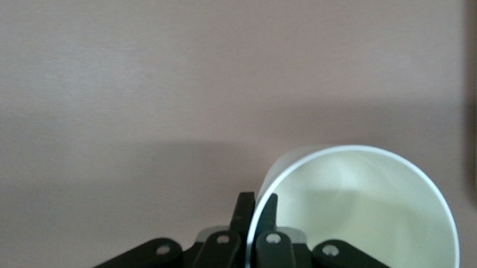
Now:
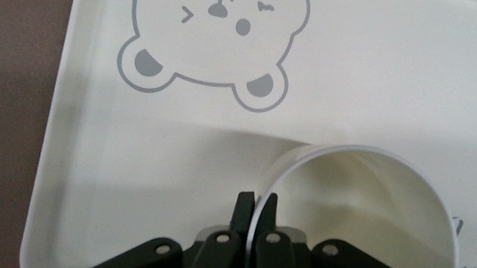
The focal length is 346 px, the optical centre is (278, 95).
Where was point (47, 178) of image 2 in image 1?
out of view
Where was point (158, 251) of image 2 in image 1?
on the gripper
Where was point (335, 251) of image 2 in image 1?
on the gripper
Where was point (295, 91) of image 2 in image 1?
out of view
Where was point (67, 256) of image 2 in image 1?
out of view
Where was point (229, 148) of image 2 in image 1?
out of view
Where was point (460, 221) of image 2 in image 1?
out of view
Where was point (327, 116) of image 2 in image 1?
out of view
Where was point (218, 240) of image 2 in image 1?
on the gripper
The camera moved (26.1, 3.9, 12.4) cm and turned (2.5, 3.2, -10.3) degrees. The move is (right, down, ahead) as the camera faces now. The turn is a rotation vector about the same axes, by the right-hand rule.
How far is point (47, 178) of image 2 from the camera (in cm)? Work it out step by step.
Same point in image 1: out of view, so can't triangulate
Depth ≈ 17.1 cm
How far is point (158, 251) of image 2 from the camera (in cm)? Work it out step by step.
Same point in image 1: it moves with the camera, so can't triangulate
Depth ≈ 11.0 cm
